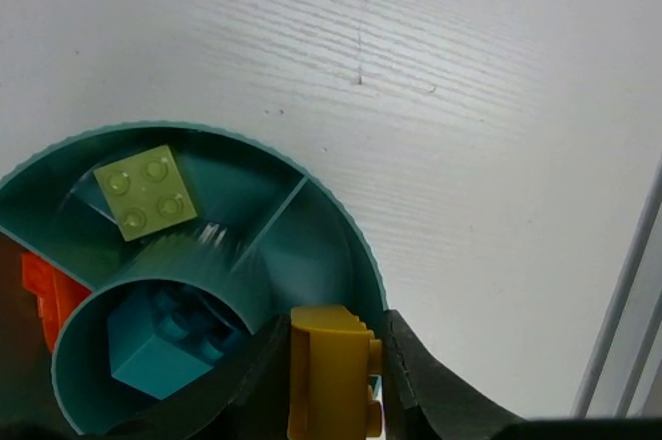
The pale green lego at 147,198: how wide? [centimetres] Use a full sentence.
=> In reality, the pale green lego at 147,198 is 3.1 centimetres wide.
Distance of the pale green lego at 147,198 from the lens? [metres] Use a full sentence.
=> In this image, the depth of the pale green lego at 147,198 is roughly 0.213 metres.
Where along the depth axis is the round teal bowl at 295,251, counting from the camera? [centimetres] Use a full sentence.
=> The estimated depth of the round teal bowl at 295,251 from the camera is 21.9 centimetres.
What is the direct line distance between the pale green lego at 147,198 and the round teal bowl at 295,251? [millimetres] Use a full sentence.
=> The vector from the pale green lego at 147,198 to the round teal bowl at 295,251 has a length of 64 millimetres.
